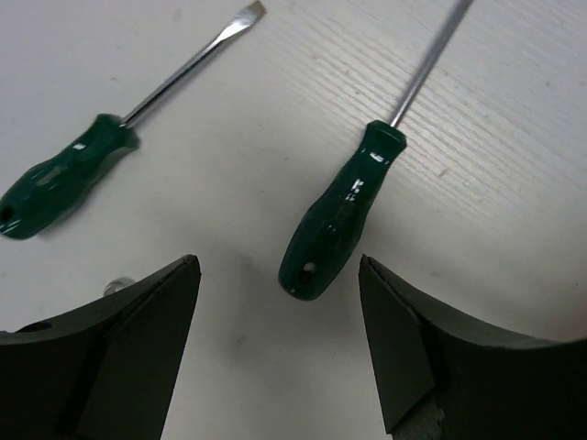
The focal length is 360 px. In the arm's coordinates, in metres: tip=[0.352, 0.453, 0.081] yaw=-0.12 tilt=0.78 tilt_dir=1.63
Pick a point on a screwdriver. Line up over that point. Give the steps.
Screwdriver: pixel (58, 183)
Where the gripper would land: (292, 250)
Gap right in the image: about -0.132 m
Gap up in the image: about 0.032 m
Image right, in the arm's axes = (cos(yaw), sin(yaw)) = (cos(-0.12), sin(-0.12)) = (0.993, -0.120)
Image up, in the arm's axes = (-sin(yaw), cos(yaw)) = (0.120, 0.993)
Move = gap right * image right + gap up * image up = -0.132 * (0.993, -0.120) + 0.032 * (0.120, 0.993) = (-0.127, 0.048) m
New position = tip + move = (0.352, 0.453) + (-0.127, 0.048) = (0.225, 0.501) m
Length of the move = sqrt((-0.127)^2 + 0.048^2) = 0.136 m
Already lined up (within 0.02 m)? 0.136 >= 0.02, so no
